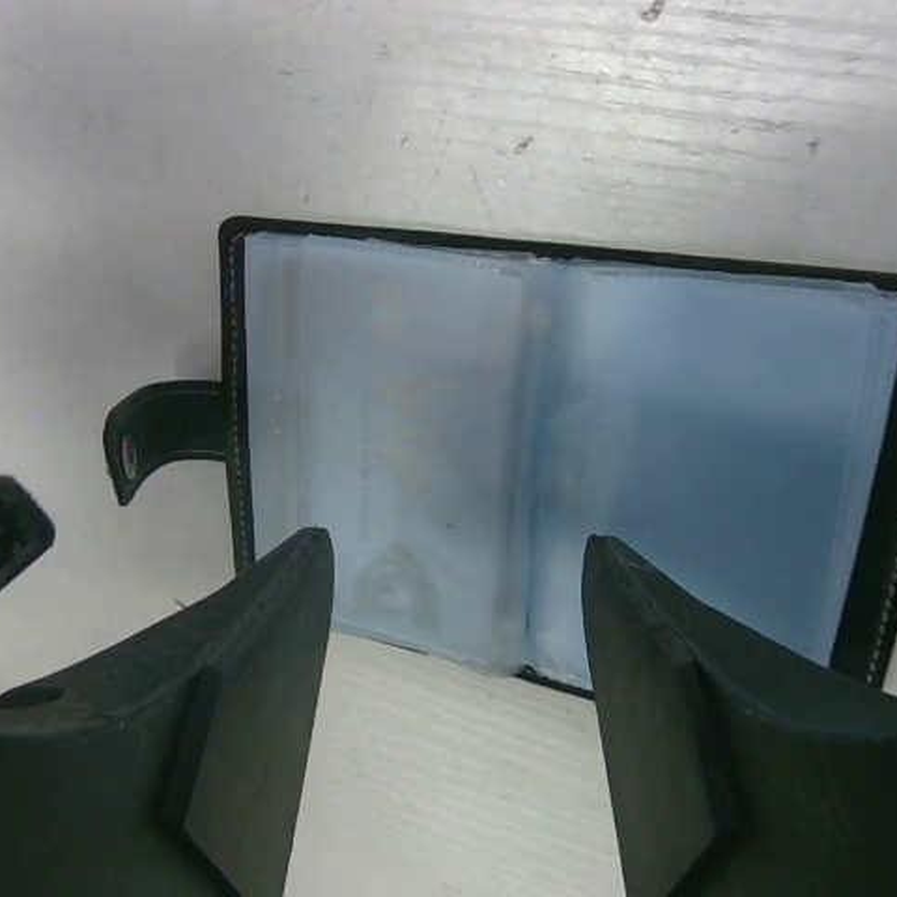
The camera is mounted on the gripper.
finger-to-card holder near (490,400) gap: 3.7 centimeters
